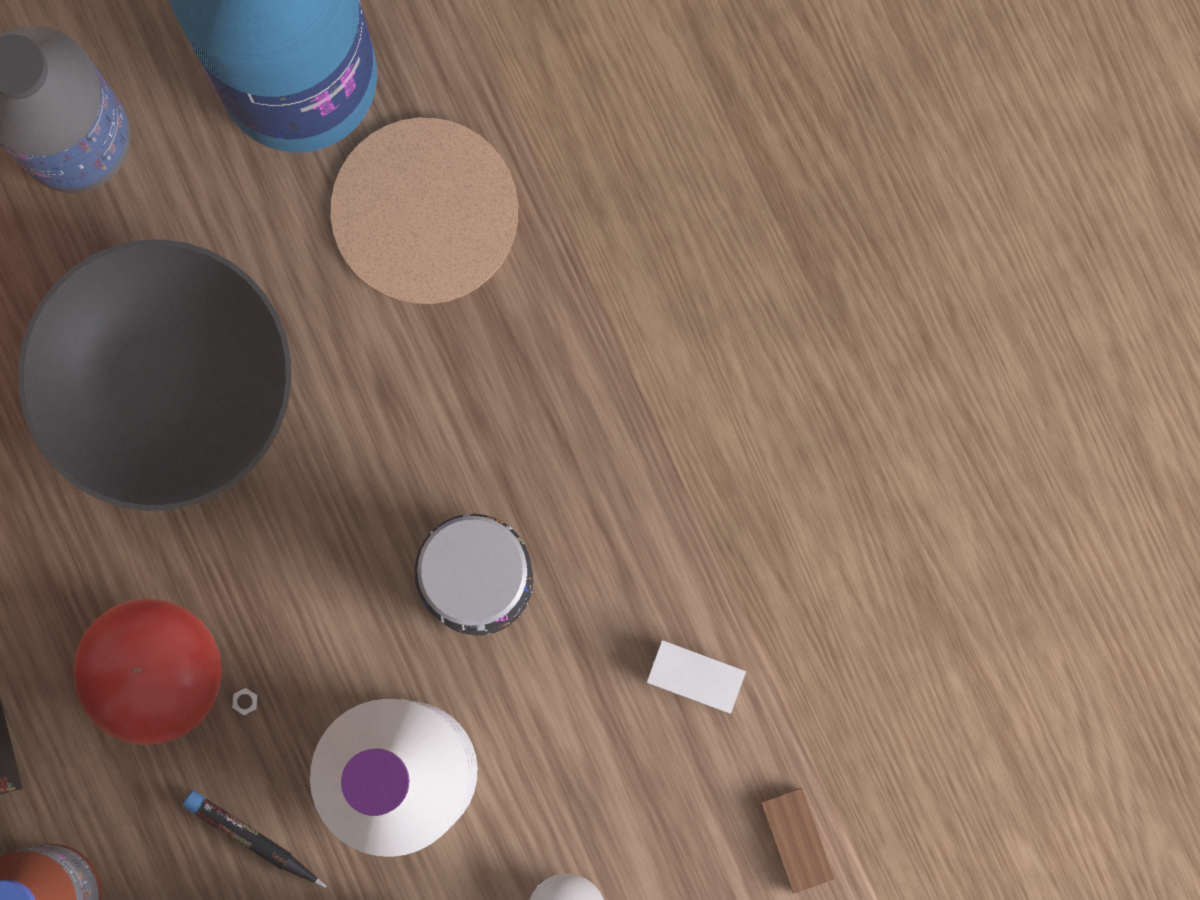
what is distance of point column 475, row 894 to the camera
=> The camera is 168 cm from point column 475, row 894.
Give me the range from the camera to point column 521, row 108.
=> 243 cm.
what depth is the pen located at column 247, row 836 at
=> Estimated at 167 cm.
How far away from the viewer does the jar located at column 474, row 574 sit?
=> It's 158 cm away.
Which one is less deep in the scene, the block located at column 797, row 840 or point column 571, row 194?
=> Should be the block located at column 797, row 840.
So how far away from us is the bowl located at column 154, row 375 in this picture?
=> Depth: 170 cm.
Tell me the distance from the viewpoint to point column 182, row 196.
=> About 171 cm.
